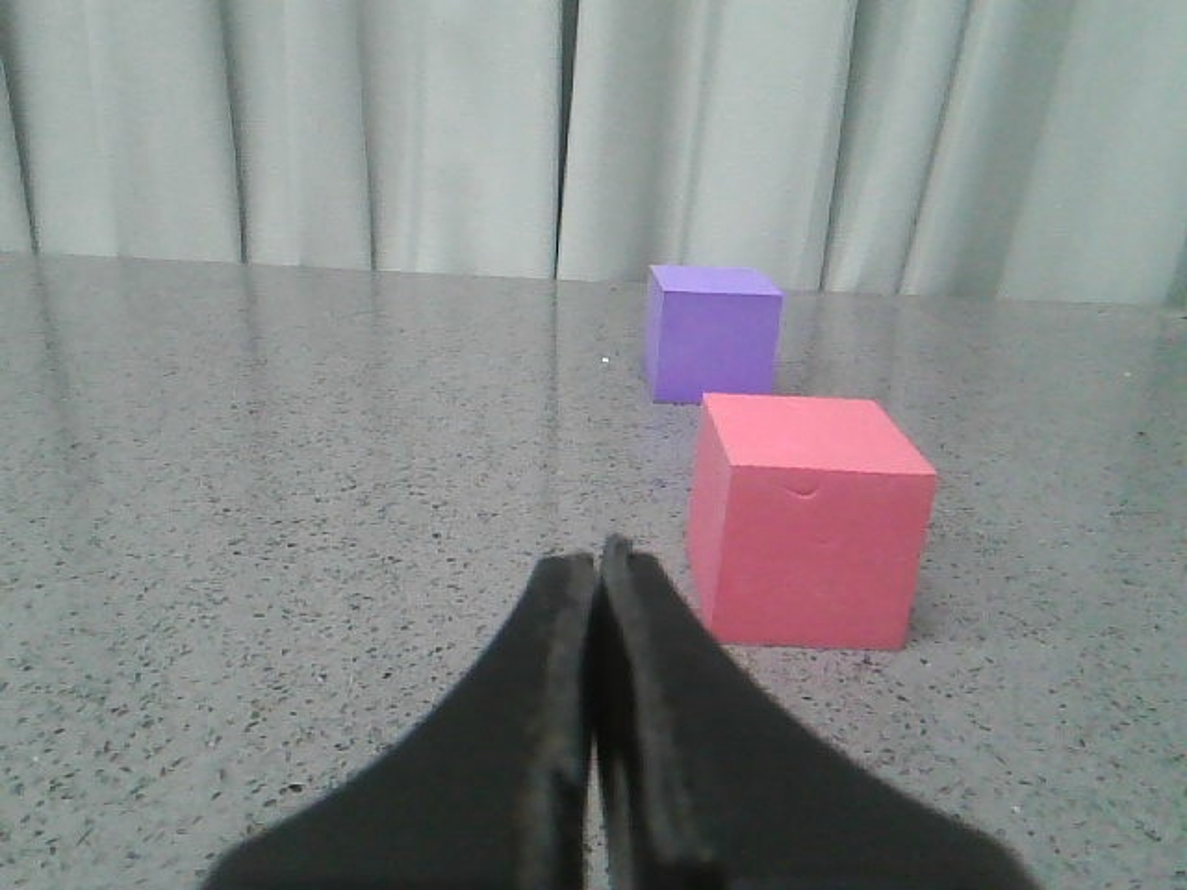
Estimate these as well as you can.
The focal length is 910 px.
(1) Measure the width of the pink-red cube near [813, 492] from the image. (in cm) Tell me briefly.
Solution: Around 7.7 centimetres, I'd say.
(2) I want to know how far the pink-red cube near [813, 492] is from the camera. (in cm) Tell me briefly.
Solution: Roughly 25.8 centimetres.
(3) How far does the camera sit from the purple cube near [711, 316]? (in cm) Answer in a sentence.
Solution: The purple cube near [711, 316] sits about 45.5 centimetres away.
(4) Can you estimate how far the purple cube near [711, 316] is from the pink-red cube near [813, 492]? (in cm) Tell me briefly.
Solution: Estimated: 20.9 centimetres.
